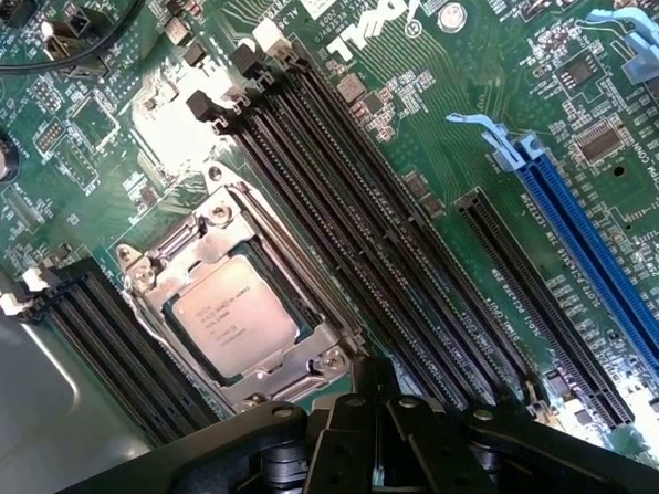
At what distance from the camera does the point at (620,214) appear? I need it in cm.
I'd say 13.1 cm.

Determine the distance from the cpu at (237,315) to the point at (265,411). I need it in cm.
Looks like 6.8 cm.

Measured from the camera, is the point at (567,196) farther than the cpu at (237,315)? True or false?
false

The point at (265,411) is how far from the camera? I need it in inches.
Roughly 4.1 in from the viewpoint.

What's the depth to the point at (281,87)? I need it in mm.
Its depth is about 142 mm.

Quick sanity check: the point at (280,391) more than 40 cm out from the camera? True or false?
false

